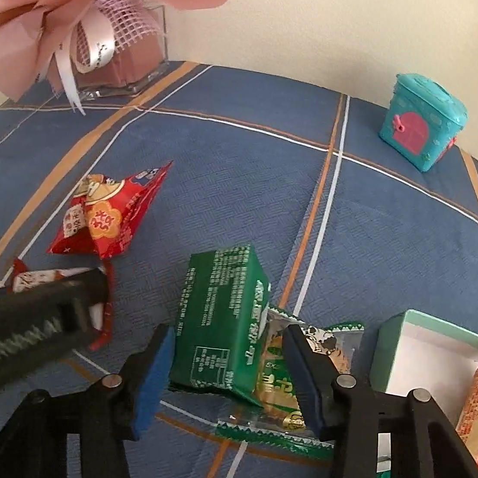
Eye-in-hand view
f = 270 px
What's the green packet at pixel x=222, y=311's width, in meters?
Approximately 0.041 meters.

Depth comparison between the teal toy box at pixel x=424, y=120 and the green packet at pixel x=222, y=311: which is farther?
The teal toy box.

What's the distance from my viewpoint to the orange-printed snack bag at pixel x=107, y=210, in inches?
Approximately 4.9 inches.

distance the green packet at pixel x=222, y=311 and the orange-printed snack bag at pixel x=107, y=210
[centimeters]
Approximately 7.7 centimeters.

